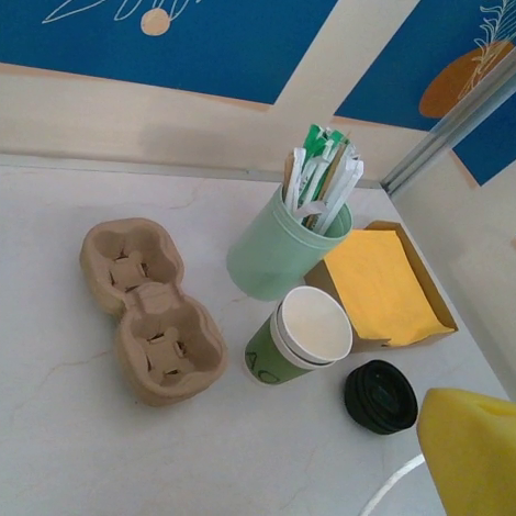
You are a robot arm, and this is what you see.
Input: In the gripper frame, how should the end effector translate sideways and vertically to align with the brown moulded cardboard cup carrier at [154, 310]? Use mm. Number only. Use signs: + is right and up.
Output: -47, -182
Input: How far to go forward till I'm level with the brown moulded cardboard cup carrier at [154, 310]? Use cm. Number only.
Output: 31.7
